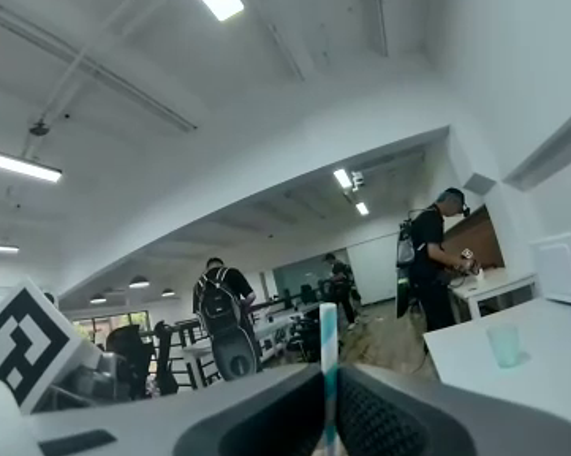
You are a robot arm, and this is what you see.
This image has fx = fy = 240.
> Do you have the cup in sight?
yep
> What's the depth of point 331,287 in this frame?
about 3.48 meters
> Find a teal-and-white striped straw and give the pixel.
329,338
> Can you estimate how far point 255,178 is from point 245,106?
about 0.97 meters
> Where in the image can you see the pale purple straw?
I can't spot any pale purple straw.
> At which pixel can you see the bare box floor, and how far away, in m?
I can't tell, because I don't see any bare box floor.
